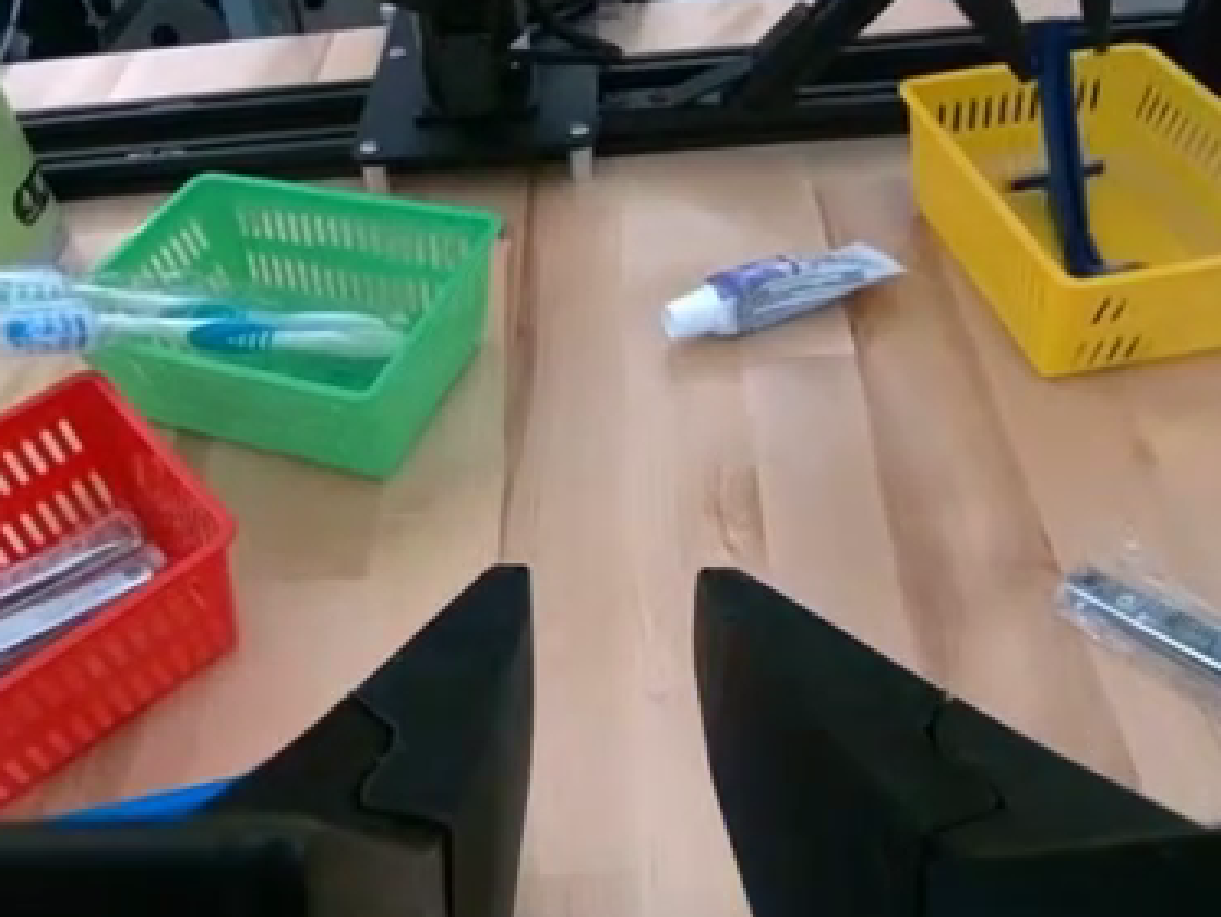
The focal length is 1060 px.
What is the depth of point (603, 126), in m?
0.542
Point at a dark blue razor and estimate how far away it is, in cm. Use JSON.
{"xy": [1062, 142], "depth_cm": 41.1}
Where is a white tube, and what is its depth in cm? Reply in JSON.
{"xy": [780, 289], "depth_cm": 43.1}
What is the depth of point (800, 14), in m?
0.510
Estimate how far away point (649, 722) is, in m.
0.319
